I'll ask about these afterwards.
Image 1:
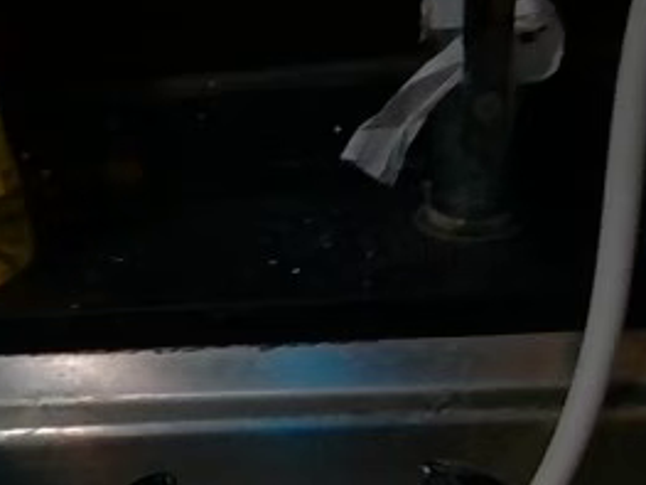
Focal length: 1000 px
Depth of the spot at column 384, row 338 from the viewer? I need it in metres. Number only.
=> 0.330
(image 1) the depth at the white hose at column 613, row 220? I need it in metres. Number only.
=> 0.298
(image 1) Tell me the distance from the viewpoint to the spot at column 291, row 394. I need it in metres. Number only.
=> 0.326
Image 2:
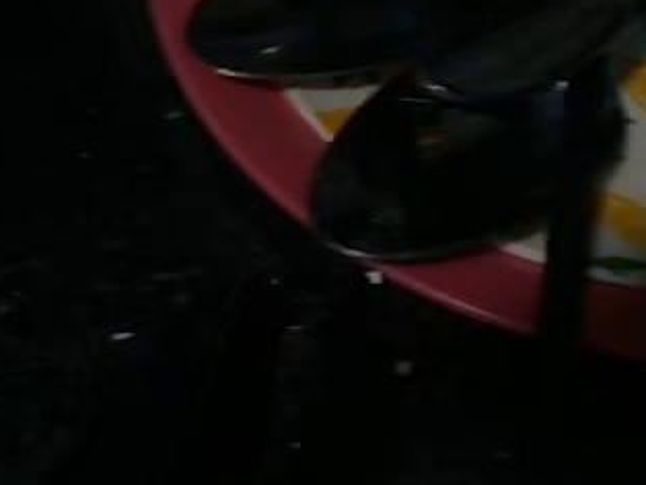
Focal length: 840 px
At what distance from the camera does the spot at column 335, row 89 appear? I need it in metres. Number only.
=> 0.156
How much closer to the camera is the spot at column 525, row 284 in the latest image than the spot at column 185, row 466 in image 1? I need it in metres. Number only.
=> 0.195
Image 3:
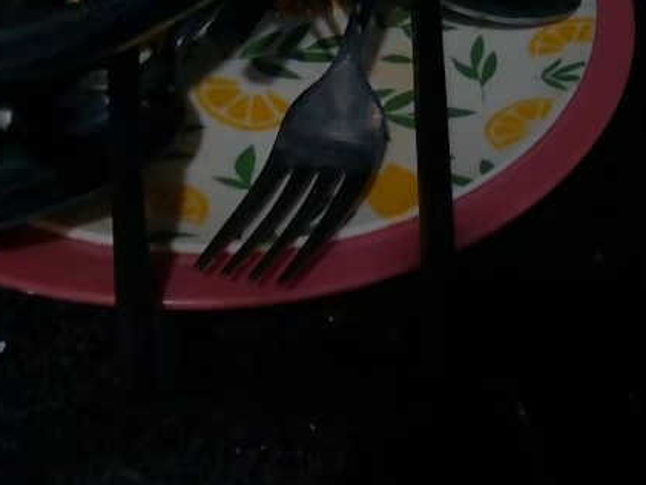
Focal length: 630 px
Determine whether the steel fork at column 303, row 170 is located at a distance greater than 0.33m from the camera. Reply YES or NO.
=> NO
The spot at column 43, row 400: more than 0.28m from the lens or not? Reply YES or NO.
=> NO
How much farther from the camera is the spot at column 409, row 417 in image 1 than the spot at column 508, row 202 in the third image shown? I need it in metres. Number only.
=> 0.190
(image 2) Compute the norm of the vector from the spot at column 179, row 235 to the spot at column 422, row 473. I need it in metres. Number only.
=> 0.061
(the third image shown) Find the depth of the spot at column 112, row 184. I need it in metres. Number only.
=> 0.114
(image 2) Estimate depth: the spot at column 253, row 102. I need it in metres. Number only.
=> 0.157
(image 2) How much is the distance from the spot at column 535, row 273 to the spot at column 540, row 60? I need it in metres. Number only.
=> 0.035
